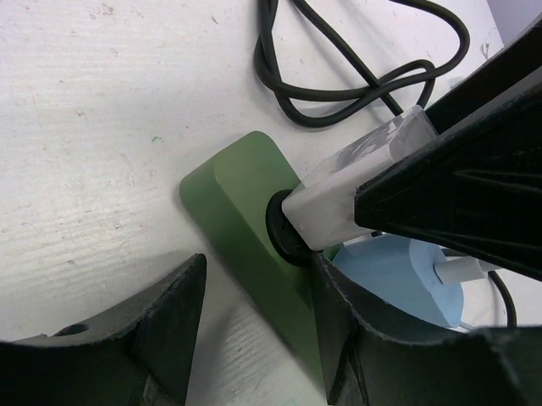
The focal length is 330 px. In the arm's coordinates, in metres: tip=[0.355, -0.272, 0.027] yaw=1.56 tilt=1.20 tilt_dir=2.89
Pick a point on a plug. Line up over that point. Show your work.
Plug: at (339, 204)
Going straight down, the gripper lands at: (258, 260)
Error right in the image ~ 0.011 m
Error up in the image ~ 0.017 m
Image right, in the arm's axes = (cos(yaw), sin(yaw)) = (cos(1.56), sin(1.56)) = (0.011, 1.000)
Image up, in the arm's axes = (-sin(yaw), cos(yaw)) = (-1.000, 0.011)
Move = error right * image right + error up * image up = 0.011 * (0.011, 1.000) + 0.017 * (-1.000, 0.011) = (-0.017, 0.011) m
Goal = tip + move = (0.355, -0.272) + (-0.017, 0.011) = (0.338, -0.261) m
Distance to move = sqrt((-0.017)**2 + 0.011**2) = 0.02025 m
Lined up to begin with (within 0.02 m)? 0.02025 >= 0.02, so no
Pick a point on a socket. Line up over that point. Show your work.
Socket: at (240, 189)
Going straight down, the gripper lands at: (258, 260)
Error right in the image ~ -0.014 m
Error up in the image ~ 0.028 m
Image right, in the arm's axes = (cos(yaw), sin(yaw)) = (cos(1.56), sin(1.56)) = (0.011, 1.000)
Image up, in the arm's axes = (-sin(yaw), cos(yaw)) = (-1.000, 0.011)
Move = error right * image right + error up * image up = -0.014 * (0.011, 1.000) + 0.028 * (-1.000, 0.011) = (-0.028, -0.014) m
Goal = tip + move = (0.355, -0.272) + (-0.028, -0.014) = (0.327, -0.286) m
Distance to move = sqrt((-0.028)**2 + (-0.014)**2) = 0.031 m
Lined up to begin with (within 0.02 m)? 0.031 >= 0.02, so no
